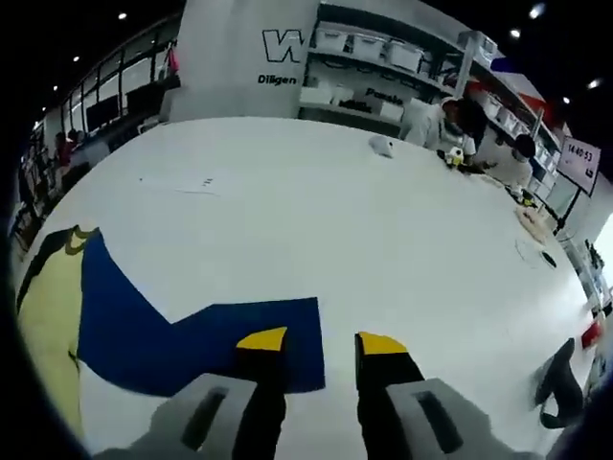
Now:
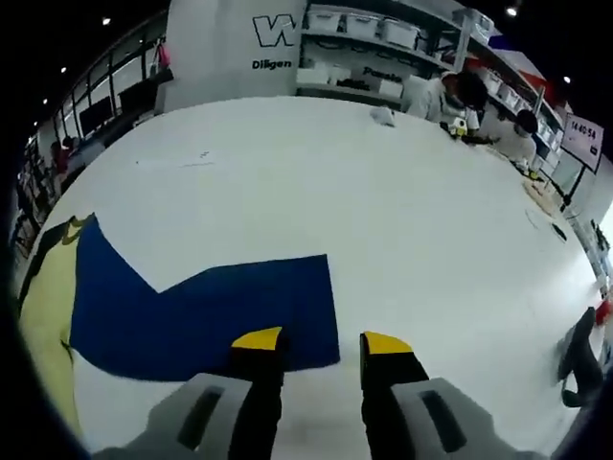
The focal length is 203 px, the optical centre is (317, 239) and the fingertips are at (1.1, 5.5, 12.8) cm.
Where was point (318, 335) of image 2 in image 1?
[308, 366]
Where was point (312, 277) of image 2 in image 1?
[305, 316]
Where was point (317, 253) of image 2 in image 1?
[309, 295]
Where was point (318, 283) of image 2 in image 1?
[309, 321]
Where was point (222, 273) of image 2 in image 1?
[225, 311]
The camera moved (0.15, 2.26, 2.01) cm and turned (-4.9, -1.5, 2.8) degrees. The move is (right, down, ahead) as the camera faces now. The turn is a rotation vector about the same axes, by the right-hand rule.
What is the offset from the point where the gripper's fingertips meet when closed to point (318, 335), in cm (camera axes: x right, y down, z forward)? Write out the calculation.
Match in image 1: (308, 366)
Lens distortion: too large to triangulate
Depth: about 12.8 cm
Right of the camera: about 0.1 cm
Down from the camera: about 6.6 cm
Offset = (right, down, depth) - fingertips = (0.1, 6.6, 12.8) - (1.1, 5.5, 12.8) = (-1.0, 1.1, 0.0) cm
Between the fingers? maybe
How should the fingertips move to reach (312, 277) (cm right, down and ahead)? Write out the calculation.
Match in image 1: (305, 316)
Lens distortion: too large to triangulate
Depth: about 15.6 cm
Right of the camera = (x - centre x) * depth / focal length = (312 - 317) * 15.6 / 203 = -0.4 cm
Down from the camera = (y - centre y) * depth / focal length = (277 - 239) * 15.6 / 203 = 2.9 cm
Offset = (right, down, depth) - fingertips = (-0.4, 2.9, 15.6) - (1.1, 5.5, 12.8) = (-1.5, -2.6, 2.8) cm
Between the fingers? no
